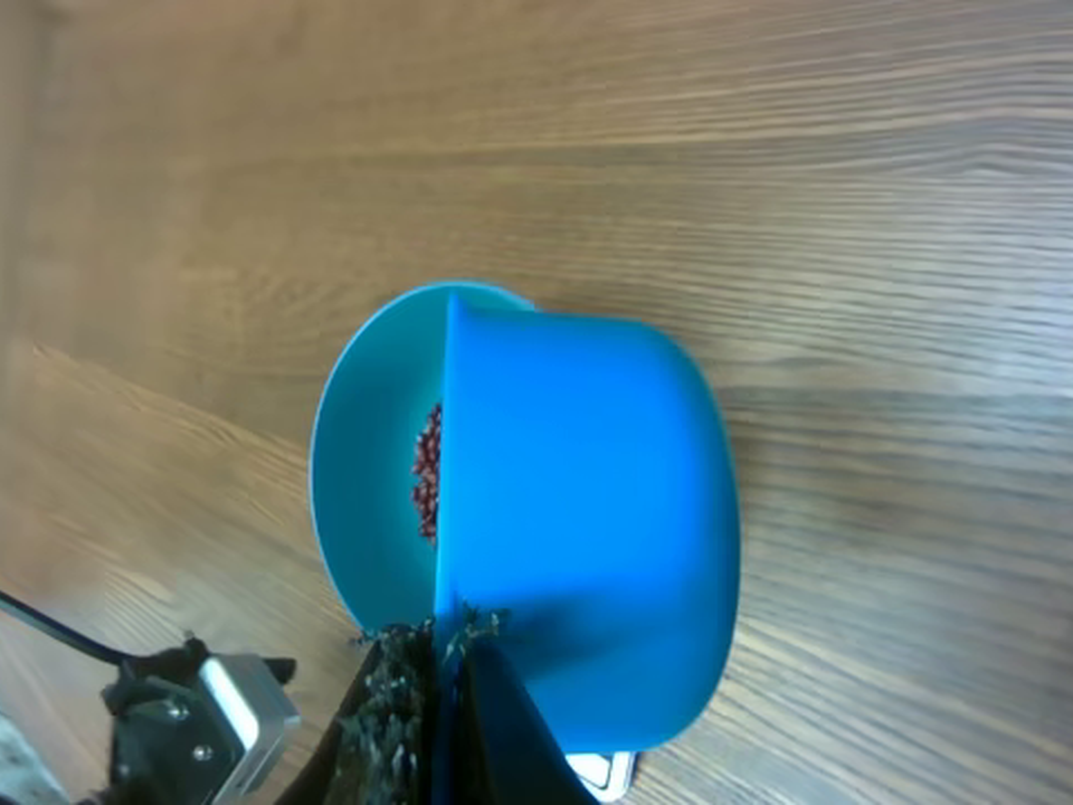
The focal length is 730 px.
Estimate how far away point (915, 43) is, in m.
0.29
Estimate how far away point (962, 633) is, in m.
0.27
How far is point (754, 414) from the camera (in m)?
0.33
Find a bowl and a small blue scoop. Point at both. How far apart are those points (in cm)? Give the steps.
Bowl: pixel (381, 399), depth ≈ 37.3 cm
Small blue scoop: pixel (589, 515), depth ≈ 10.3 cm
Difference across the image ≈ 6.0 cm
Depth difference = 37.3 - 10.3 = 27.0 cm
Total distance = sqrt(difference across the image^2 + depth difference^2) = sqrt(6.0^2 + 27.0^2) = 27.7 cm
